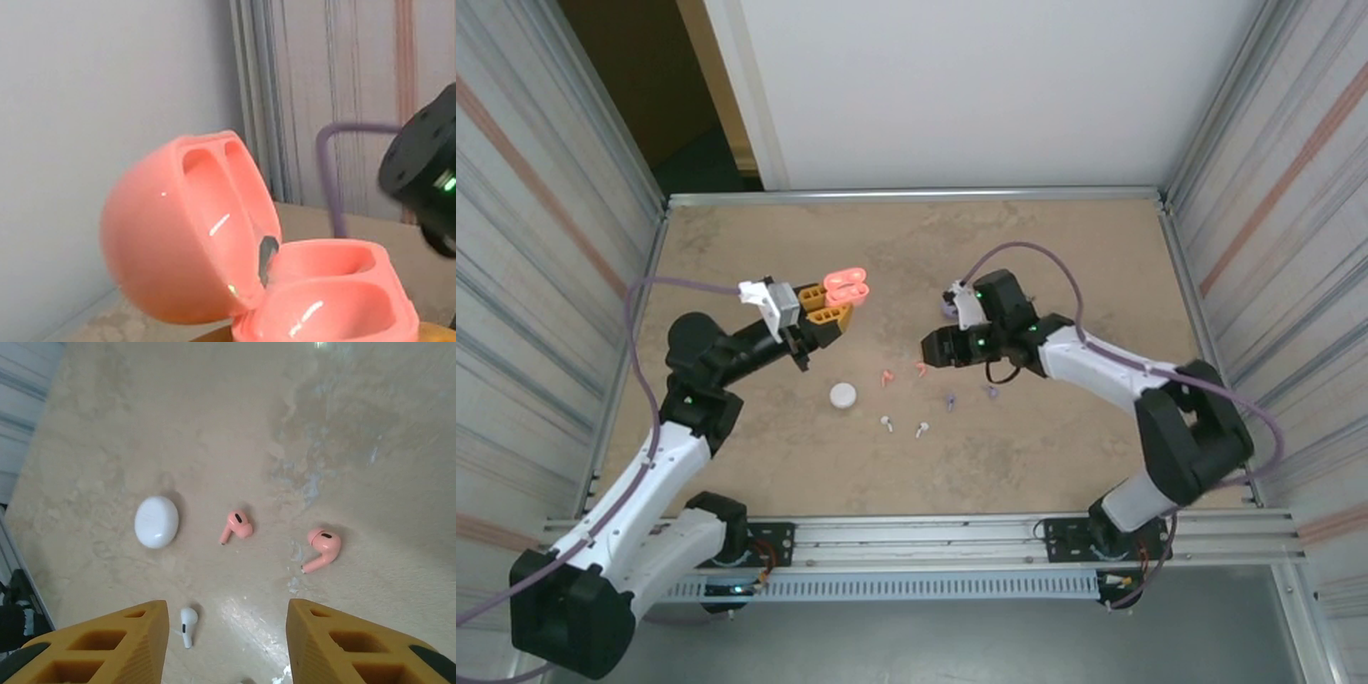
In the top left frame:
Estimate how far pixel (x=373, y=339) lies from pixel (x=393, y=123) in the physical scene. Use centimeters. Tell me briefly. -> Going straight from pixel (x=393, y=123) to pixel (x=373, y=339) covers 82.6 cm.
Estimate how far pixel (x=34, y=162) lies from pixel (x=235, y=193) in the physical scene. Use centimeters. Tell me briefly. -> Going straight from pixel (x=235, y=193) to pixel (x=34, y=162) covers 70.4 cm.
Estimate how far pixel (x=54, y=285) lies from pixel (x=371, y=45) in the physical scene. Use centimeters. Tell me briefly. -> Going straight from pixel (x=371, y=45) to pixel (x=54, y=285) covers 52.9 cm.
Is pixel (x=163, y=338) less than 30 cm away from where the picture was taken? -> No.
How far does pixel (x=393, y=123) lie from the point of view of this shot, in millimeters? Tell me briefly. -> The camera is separated from pixel (x=393, y=123) by 852 mm.
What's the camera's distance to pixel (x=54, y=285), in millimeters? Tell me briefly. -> Seen from the camera, pixel (x=54, y=285) lies at a depth of 807 mm.
